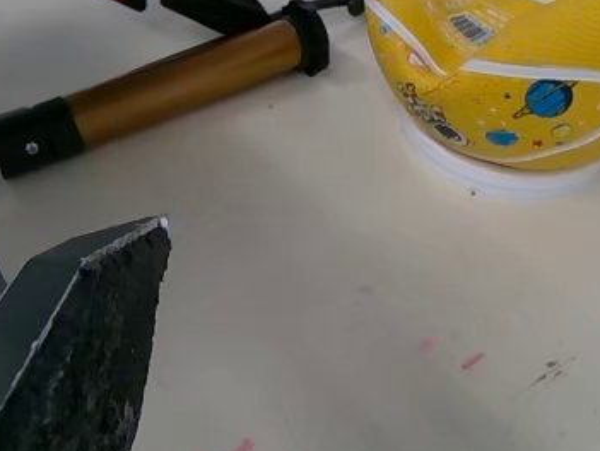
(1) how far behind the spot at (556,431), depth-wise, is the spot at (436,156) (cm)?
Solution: 9.6
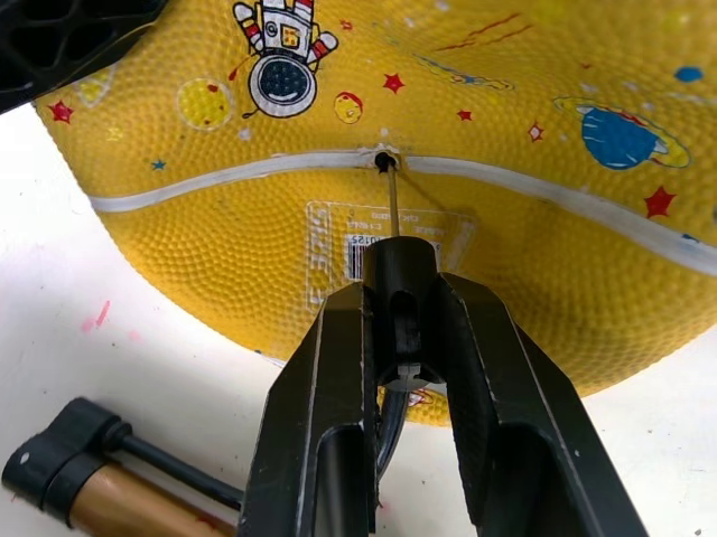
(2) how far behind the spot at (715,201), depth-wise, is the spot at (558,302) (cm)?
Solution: 2.3
